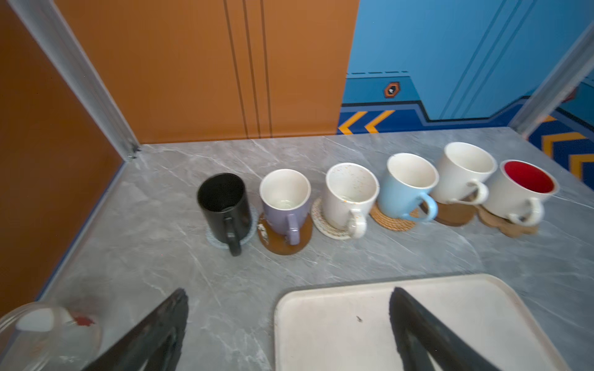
Q: Give the true size of the black mug at (221, 195) along its longest axis. Measure in inches. Spell it out.
A: Five inches
Q: Width of the black mug at (221, 195) please. Measure in inches. Spell it out.
A: Three inches
Q: Tell me the distance between the camera and the woven round coaster at (394, 224). Measure in inches. Spell it out.
A: Seventeen inches
